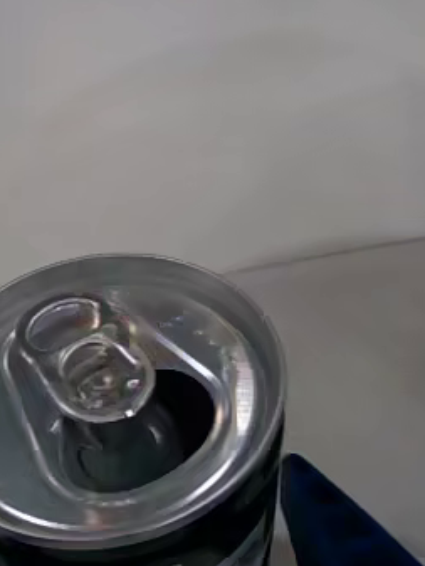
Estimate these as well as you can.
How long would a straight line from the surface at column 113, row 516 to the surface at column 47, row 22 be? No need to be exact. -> 47 cm.
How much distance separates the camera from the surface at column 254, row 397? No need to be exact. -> 9 cm.
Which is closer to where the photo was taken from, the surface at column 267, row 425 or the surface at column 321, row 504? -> The surface at column 267, row 425.
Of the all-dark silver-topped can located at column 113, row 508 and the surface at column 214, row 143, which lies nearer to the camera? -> The all-dark silver-topped can located at column 113, row 508.
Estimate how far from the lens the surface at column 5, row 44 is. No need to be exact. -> 46 cm.
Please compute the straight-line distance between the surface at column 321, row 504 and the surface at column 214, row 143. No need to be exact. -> 25 cm.
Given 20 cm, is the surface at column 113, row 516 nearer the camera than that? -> Yes.
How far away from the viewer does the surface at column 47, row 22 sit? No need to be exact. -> 48 cm.
